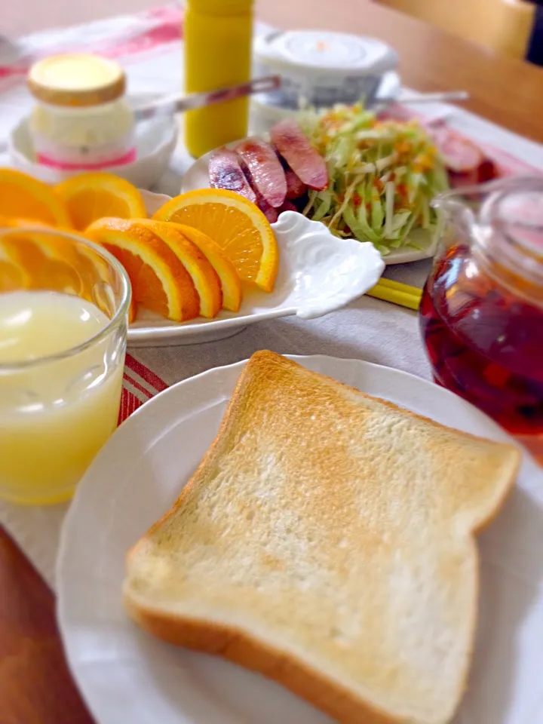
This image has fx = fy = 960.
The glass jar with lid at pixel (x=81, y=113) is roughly 72 mm across.
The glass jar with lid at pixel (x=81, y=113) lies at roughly 699 mm from the camera.
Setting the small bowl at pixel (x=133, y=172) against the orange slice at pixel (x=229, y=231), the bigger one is the small bowl.
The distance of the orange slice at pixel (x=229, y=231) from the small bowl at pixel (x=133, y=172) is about 119 mm.
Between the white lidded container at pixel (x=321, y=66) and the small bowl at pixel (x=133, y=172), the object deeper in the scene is the white lidded container.
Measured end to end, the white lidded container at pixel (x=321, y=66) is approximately 125 mm.
